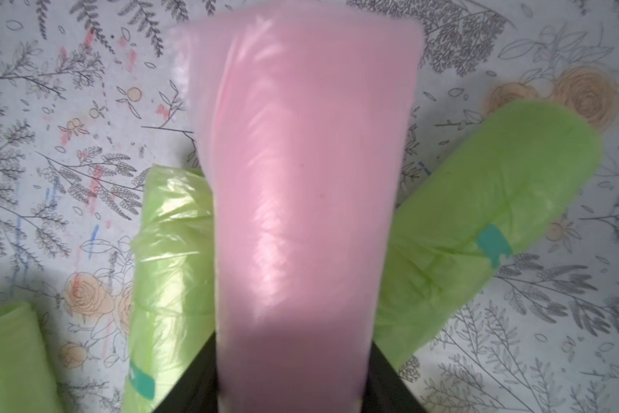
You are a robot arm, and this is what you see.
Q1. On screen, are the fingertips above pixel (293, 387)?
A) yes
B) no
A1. A)

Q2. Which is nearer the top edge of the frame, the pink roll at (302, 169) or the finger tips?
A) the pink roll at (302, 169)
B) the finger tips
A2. A)

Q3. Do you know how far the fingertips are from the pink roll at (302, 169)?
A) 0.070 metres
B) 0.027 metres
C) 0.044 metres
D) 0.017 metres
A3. A)

